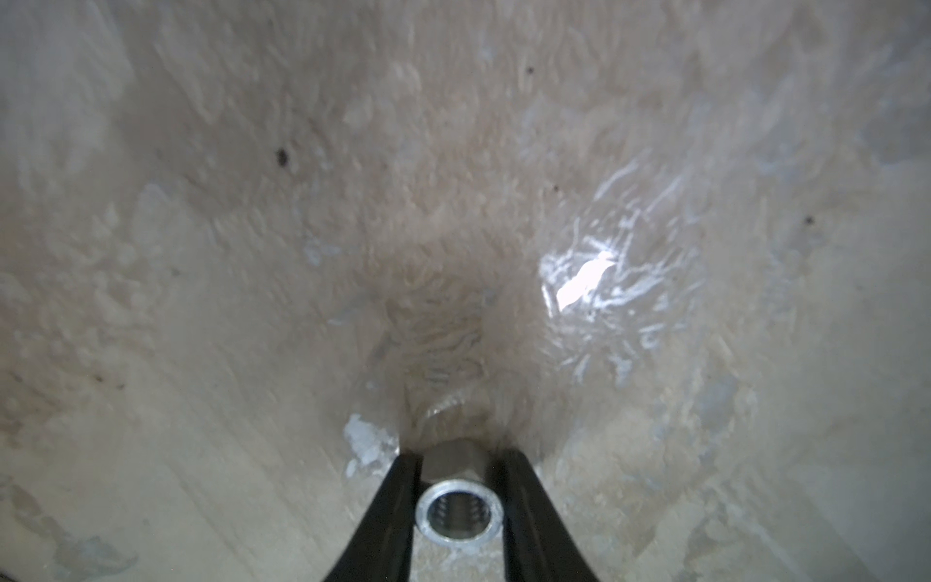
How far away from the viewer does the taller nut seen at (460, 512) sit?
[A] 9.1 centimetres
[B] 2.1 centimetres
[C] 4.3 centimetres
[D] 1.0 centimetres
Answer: A
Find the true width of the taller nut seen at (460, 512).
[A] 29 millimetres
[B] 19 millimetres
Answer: B
